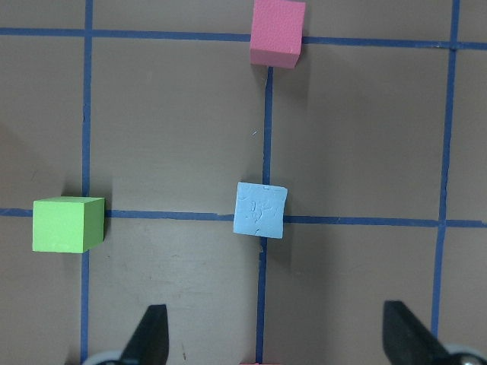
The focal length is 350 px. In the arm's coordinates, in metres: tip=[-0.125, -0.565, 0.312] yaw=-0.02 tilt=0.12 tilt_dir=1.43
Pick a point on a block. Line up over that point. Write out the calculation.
Block: at (66, 222)
Spot straight below the gripper: (255, 232)
Offset right in the picture ≈ -0.221 m
Offset up in the picture ≈ 0.018 m
Picture right, in the arm's axes = (cos(yaw), sin(yaw)) = (cos(-0.02), sin(-0.02)) = (1.000, -0.020)
Picture up, in the arm's axes = (-sin(yaw), cos(yaw)) = (0.020, 1.000)
Move = offset right * picture right + offset up * picture up = -0.221 * (1.000, -0.020) + 0.018 * (0.020, 1.000) = (-0.221, 0.022) m
New position = tip + move = (-0.125, -0.565) + (-0.221, 0.022) = (-0.346, -0.543) m
Distance to move = sqrt((-0.221)^2 + 0.022^2) = 0.222 m
Lined up before moving (within 0.02 m)? 0.222 >= 0.02, so no
